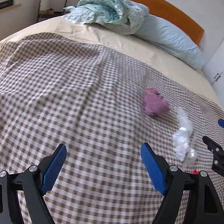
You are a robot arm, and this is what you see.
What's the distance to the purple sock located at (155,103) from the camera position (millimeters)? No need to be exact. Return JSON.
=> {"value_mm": 282}
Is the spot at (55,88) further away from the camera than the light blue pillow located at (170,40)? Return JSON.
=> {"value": false}
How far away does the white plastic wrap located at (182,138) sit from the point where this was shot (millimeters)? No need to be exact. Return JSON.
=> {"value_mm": 270}
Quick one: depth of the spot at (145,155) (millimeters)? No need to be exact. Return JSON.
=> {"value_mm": 103}
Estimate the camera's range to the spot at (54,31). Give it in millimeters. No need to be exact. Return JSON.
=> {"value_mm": 439}
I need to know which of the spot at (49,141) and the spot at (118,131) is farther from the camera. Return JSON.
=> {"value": "spot at (118,131)"}
